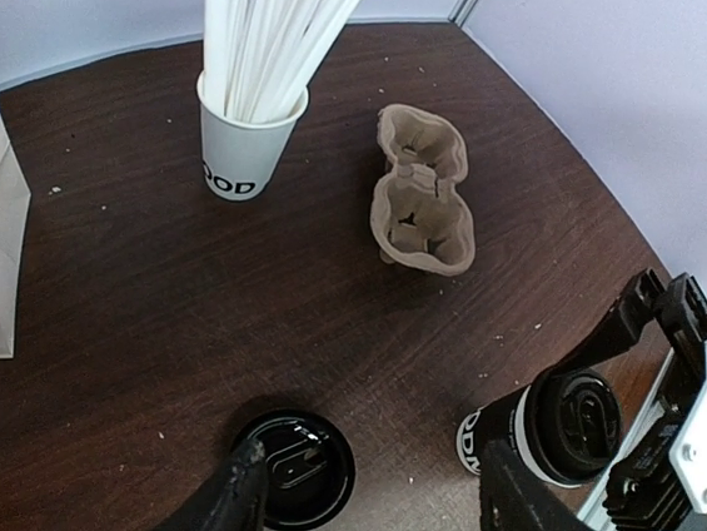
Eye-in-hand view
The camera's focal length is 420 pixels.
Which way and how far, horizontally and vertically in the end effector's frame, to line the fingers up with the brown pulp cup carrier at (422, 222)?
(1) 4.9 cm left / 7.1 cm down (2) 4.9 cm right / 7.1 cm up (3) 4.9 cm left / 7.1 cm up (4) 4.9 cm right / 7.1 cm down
4
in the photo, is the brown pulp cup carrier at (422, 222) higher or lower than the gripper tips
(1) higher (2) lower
1
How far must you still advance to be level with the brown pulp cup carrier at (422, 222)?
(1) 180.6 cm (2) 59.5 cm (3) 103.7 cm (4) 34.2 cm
4
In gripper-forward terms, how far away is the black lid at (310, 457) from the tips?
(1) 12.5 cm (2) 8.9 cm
1
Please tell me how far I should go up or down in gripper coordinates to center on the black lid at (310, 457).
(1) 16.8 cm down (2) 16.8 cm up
1
